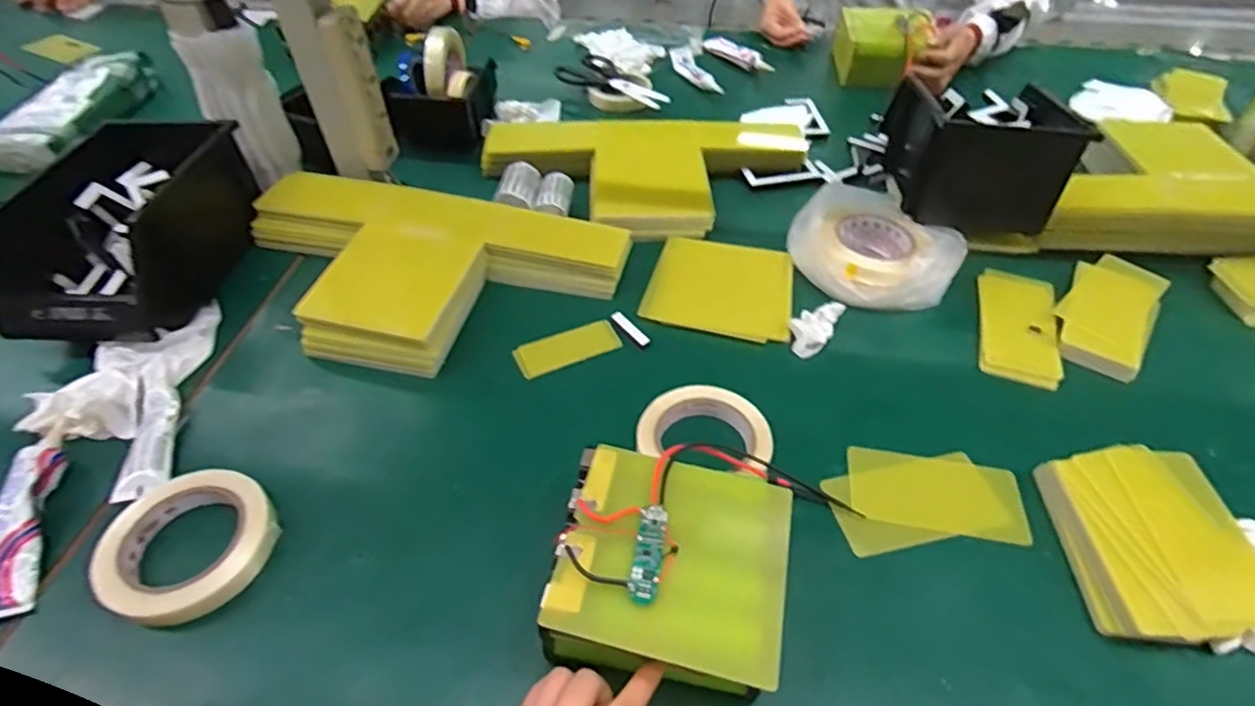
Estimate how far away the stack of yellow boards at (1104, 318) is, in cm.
64.7
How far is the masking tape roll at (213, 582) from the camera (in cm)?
46.0
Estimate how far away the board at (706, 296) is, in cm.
68.5
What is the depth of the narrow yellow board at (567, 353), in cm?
63.1
